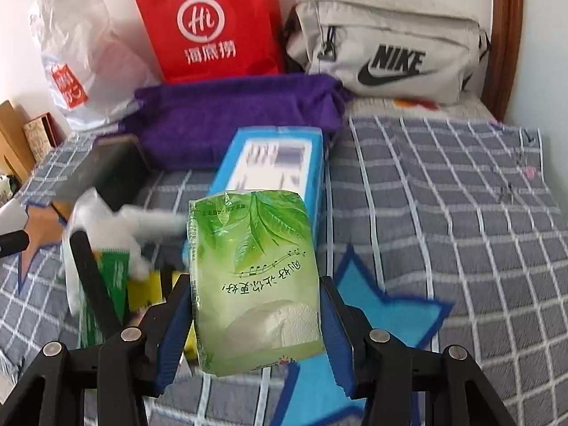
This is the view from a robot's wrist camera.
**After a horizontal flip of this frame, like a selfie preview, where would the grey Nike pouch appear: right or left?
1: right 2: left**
2: left

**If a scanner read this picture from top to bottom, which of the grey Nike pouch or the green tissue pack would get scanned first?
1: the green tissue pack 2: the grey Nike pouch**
2: the grey Nike pouch

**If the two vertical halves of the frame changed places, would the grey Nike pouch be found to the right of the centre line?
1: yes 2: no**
2: no

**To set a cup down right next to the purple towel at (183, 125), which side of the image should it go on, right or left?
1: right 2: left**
2: left

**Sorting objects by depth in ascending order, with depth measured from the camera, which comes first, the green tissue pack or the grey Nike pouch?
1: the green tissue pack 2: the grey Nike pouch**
1: the green tissue pack

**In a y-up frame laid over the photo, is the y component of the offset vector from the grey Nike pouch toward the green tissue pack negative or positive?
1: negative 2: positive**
1: negative

